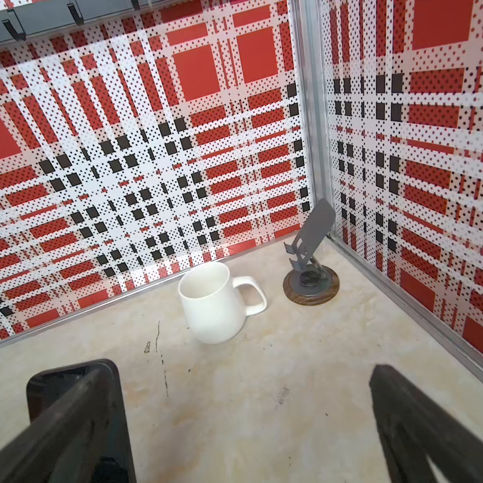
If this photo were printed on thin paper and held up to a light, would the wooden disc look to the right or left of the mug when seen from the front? right
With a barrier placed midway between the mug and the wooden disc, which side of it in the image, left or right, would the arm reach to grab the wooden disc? right
